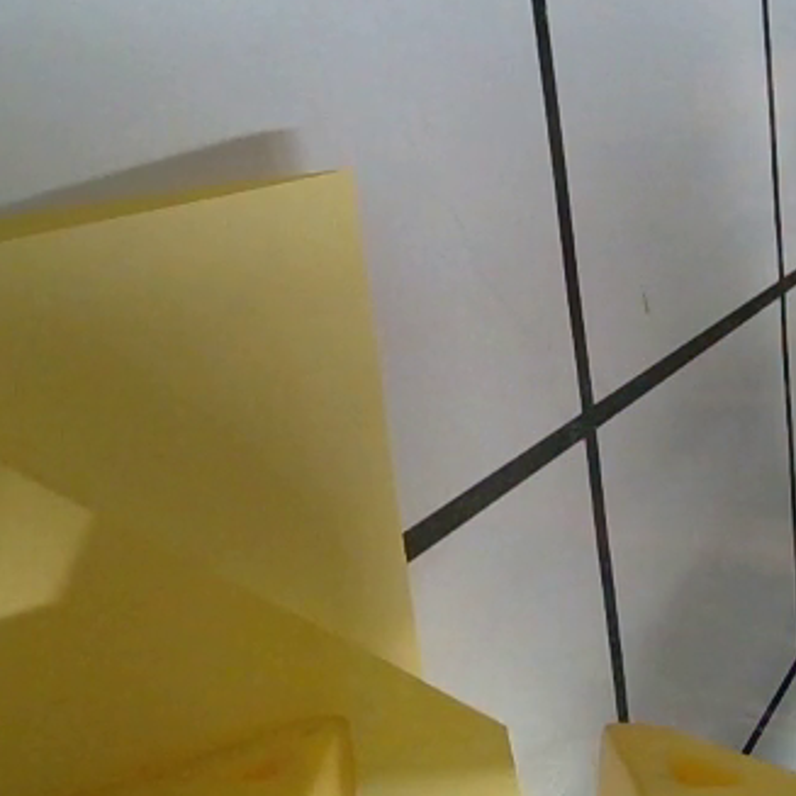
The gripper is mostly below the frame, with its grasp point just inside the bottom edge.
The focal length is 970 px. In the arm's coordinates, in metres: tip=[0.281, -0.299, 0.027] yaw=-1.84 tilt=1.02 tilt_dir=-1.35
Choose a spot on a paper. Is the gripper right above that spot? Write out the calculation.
Paper: at (49, 439)
Going straight down, the gripper lands at: (404, 751)
Error right in the picture ~ -0.034 m
Error up in the picture ~ 0.033 m
Picture right, in the arm's axes = (cos(yaw), sin(yaw)) = (cos(-1.84), sin(-1.84)) = (-0.266, -0.964)
Picture up, in the arm's axes = (-sin(yaw), cos(yaw)) = (0.964, -0.266)
Move = error right * picture right + error up * picture up = -0.034 * (-0.266, -0.964) + 0.033 * (0.964, -0.266) = (0.041, 0.024) m
Target = tip + move = (0.281, -0.299) + (0.041, 0.024) = (0.322, -0.275) m
Length of the move = sqrt(0.041**2 + 0.024**2) = 0.048 m
Lined up (within 0.02 m)? 0.048 >= 0.02, so no
